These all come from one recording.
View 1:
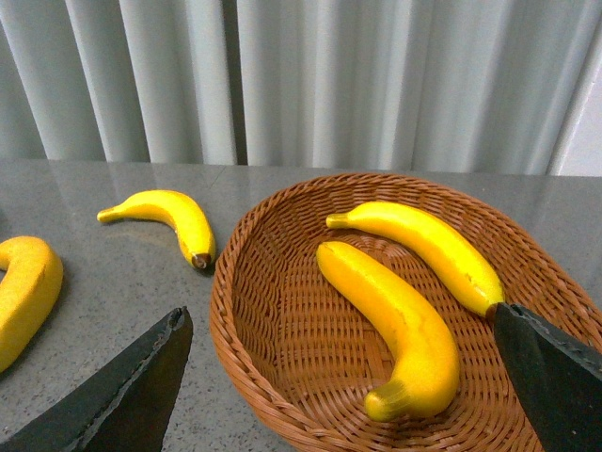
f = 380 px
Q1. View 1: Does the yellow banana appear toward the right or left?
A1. right

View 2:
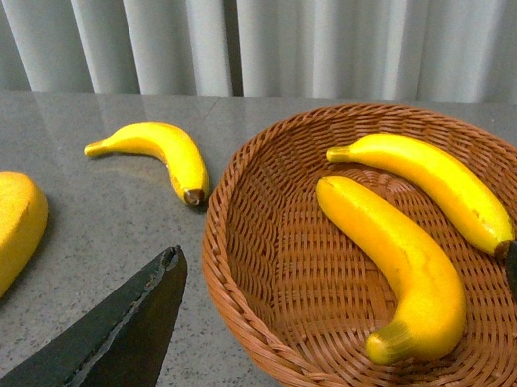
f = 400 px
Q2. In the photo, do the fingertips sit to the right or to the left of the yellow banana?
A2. left

